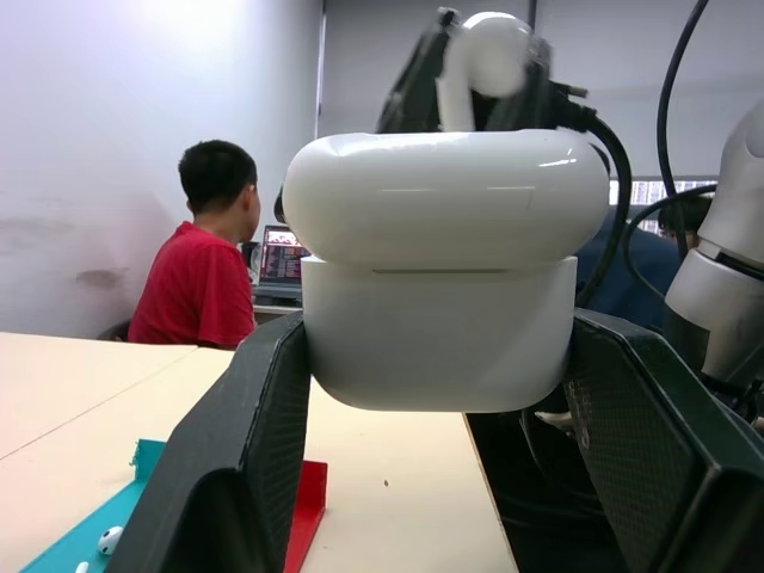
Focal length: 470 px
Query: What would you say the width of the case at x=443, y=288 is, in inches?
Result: 2.0in.
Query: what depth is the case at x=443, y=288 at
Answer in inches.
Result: 3.3in.
